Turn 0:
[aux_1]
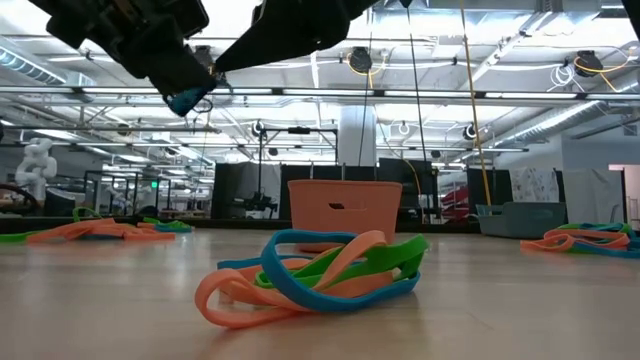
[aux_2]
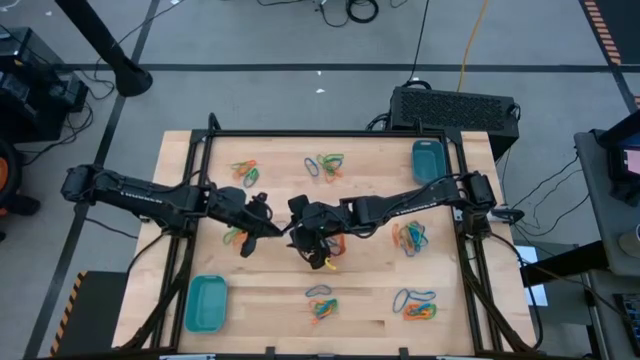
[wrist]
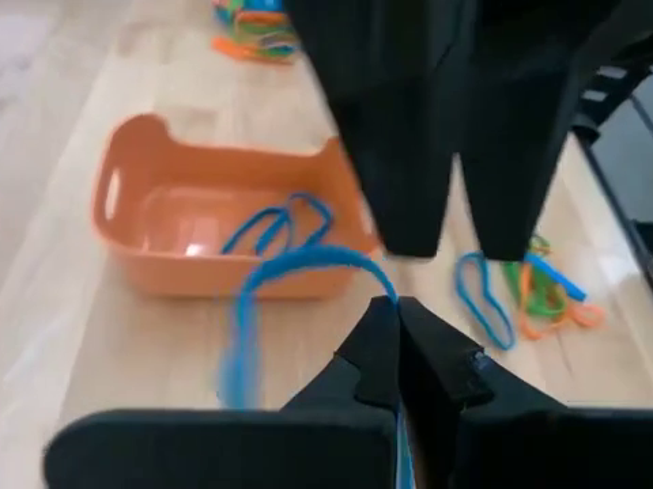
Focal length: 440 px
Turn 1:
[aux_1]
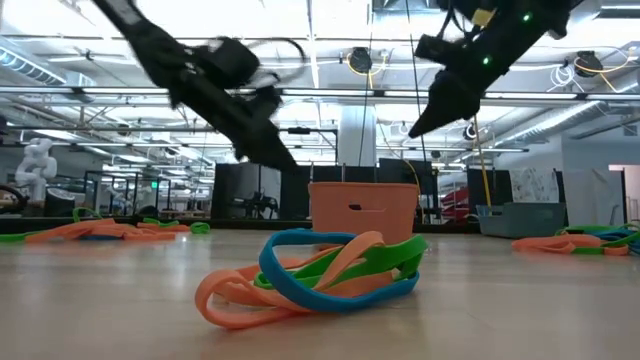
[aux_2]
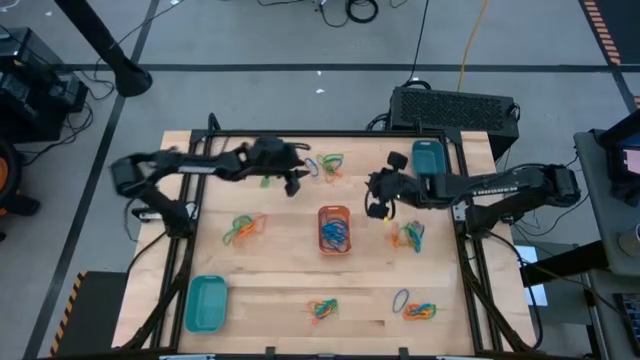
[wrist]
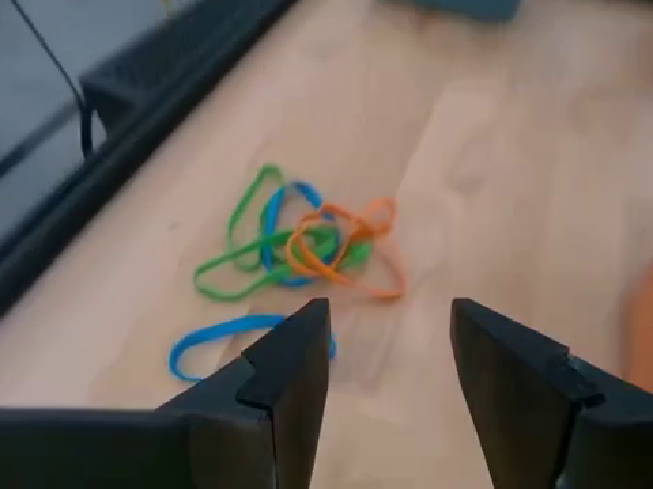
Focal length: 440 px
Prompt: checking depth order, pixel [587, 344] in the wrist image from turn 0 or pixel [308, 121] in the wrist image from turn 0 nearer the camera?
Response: Pixel [587, 344] in the wrist image from turn 0

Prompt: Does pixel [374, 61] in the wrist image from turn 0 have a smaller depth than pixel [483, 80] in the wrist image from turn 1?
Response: Yes

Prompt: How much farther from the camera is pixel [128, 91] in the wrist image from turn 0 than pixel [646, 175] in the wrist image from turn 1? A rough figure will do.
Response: 7 centimetres

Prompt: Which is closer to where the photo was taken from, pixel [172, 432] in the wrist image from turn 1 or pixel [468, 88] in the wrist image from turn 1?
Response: Pixel [172, 432] in the wrist image from turn 1

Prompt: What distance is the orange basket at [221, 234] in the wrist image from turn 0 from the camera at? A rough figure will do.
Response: 29 centimetres

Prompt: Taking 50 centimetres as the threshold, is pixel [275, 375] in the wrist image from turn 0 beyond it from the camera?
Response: No

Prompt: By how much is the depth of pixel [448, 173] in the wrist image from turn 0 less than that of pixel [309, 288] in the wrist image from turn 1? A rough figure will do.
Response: 16 centimetres

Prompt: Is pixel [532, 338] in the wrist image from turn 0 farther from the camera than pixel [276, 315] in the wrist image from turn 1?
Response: Yes

